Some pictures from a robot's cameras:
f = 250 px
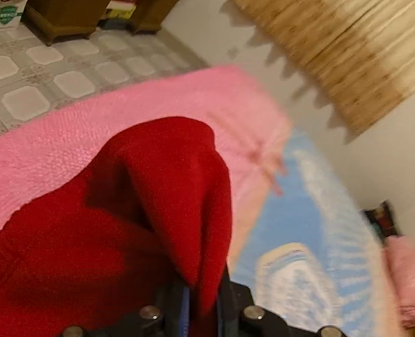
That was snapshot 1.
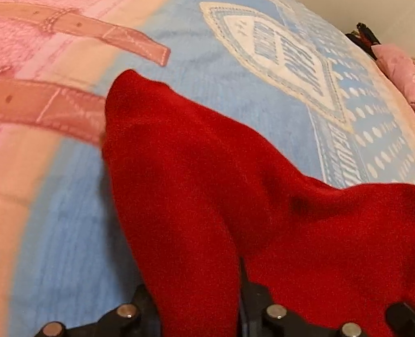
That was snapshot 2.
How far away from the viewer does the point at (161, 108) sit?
~13.0cm.
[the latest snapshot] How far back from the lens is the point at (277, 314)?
~7.0cm.
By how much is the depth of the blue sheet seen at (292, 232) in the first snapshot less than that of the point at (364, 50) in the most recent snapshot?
97.5cm.
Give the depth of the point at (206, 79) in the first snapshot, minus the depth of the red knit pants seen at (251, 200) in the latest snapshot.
63.3cm.
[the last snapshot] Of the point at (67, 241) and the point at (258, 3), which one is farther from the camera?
The point at (258, 3).
